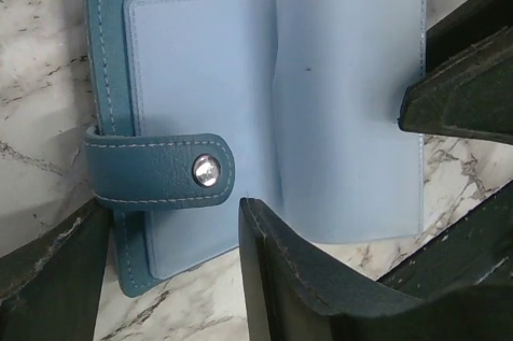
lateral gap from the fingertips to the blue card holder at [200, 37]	0.8 cm to the right
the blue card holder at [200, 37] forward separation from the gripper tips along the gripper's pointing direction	4.1 cm
